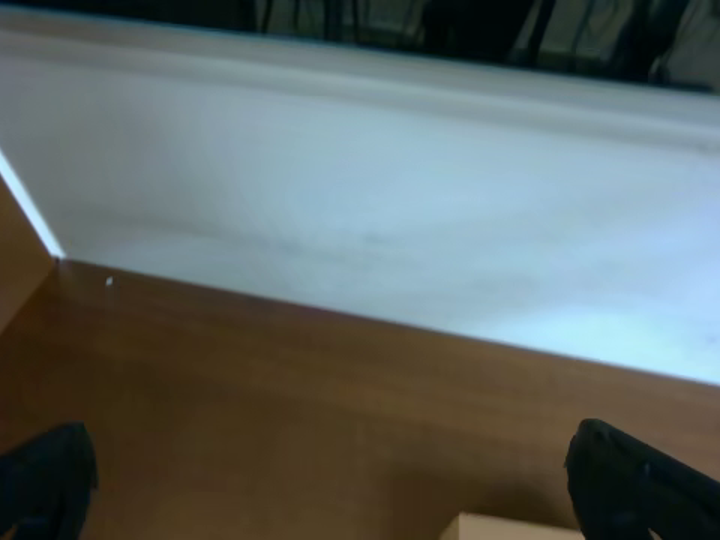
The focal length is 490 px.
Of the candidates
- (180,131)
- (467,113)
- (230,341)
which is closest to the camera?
(467,113)

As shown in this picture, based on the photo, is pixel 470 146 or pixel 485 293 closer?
pixel 470 146

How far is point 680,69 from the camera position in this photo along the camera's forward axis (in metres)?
0.465

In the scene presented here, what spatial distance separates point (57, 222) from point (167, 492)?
445 mm

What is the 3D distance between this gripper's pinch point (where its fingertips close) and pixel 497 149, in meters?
0.459

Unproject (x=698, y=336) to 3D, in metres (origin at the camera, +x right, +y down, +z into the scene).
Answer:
(0.446, 0.088, 0.658)

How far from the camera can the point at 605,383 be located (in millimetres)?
709

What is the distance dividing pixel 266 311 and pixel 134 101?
0.353m

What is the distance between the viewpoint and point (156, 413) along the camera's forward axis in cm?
63.4

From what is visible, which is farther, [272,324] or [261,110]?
[272,324]

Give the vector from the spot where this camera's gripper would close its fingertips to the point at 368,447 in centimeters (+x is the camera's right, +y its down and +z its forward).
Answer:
(1.5, 19.4, 53.0)

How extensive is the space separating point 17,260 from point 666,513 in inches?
33.90

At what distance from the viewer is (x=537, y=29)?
47.1 cm

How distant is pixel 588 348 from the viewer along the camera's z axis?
0.718 meters

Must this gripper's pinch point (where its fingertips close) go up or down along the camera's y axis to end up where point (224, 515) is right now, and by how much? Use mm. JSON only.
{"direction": "down", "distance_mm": 253}

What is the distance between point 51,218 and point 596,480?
0.831 m

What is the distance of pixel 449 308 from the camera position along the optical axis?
710 mm

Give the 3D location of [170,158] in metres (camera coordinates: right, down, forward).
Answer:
(-0.234, -0.138, 0.590)

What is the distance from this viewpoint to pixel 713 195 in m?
0.499

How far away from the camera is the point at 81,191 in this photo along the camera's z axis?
66.7 centimetres

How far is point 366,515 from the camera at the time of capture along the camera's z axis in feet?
1.874

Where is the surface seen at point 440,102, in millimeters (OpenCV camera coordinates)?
(77, -162, 474)

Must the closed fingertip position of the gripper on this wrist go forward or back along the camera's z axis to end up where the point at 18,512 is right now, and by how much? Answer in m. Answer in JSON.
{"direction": "back", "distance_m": 0.023}

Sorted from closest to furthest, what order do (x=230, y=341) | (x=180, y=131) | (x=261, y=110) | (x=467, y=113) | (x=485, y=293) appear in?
(x=467, y=113) → (x=261, y=110) → (x=180, y=131) → (x=485, y=293) → (x=230, y=341)

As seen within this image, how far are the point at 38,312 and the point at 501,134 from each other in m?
0.707

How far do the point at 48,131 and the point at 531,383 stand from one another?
0.728 m

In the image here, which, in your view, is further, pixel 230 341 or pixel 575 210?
pixel 230 341
